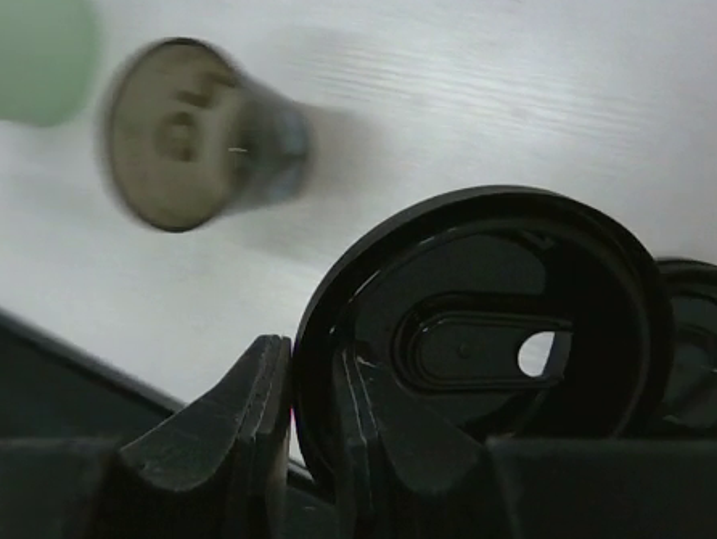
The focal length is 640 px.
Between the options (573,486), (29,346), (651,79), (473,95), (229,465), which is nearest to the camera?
(573,486)

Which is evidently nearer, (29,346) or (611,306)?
(611,306)

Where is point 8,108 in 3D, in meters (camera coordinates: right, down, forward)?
(-0.225, -0.103, 0.385)

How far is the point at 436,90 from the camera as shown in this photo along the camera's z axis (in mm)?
328

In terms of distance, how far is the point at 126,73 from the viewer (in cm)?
28.7

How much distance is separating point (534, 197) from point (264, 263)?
25.8cm

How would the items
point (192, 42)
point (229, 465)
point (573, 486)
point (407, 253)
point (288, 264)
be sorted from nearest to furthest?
point (573, 486), point (229, 465), point (407, 253), point (192, 42), point (288, 264)

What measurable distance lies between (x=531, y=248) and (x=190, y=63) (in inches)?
8.33

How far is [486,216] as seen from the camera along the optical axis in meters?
0.138

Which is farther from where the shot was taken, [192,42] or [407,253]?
[192,42]

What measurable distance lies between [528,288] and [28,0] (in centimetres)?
35.6

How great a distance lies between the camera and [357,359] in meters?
0.118

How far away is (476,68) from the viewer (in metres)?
0.320

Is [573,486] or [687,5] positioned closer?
[573,486]

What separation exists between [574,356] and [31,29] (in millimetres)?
359

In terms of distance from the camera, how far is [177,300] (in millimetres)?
403

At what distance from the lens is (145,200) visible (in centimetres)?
29.9

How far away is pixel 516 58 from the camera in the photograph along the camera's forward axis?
0.312 meters

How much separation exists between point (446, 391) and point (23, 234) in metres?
0.401

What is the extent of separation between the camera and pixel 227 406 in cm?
9.3

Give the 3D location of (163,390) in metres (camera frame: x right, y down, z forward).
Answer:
(-0.129, 0.080, 0.415)

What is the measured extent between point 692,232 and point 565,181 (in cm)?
5.9

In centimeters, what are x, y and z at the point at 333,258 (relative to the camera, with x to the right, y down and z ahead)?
(-1.5, -0.7, 35.9)
